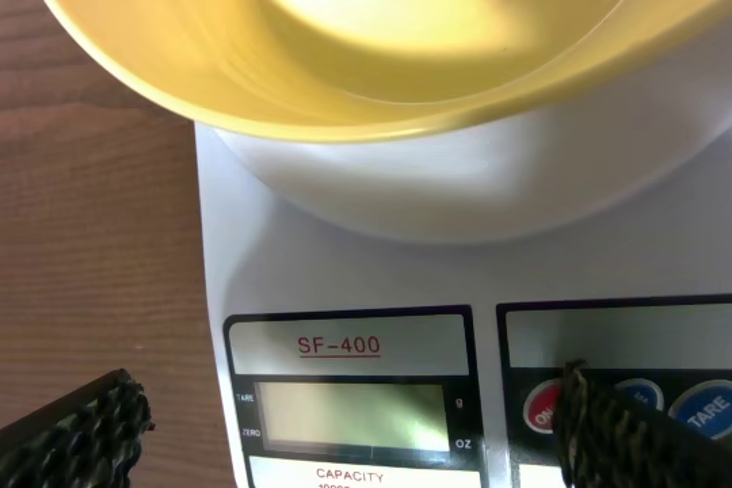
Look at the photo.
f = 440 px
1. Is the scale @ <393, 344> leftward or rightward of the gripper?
Looks like right.
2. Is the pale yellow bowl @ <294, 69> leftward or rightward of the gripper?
Looks like left.
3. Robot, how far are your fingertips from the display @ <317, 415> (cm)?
About 2.7 cm from the display @ <317, 415>.
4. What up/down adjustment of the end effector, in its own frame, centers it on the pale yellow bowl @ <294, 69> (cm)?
Move 6.4 cm up.
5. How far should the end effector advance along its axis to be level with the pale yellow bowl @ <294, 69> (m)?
0.032 m from the fingertips.
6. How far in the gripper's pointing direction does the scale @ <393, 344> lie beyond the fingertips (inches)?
Close to 0.6 in.
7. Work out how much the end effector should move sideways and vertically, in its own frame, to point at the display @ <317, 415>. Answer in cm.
Move 0.8 cm left and 2.1 cm down.
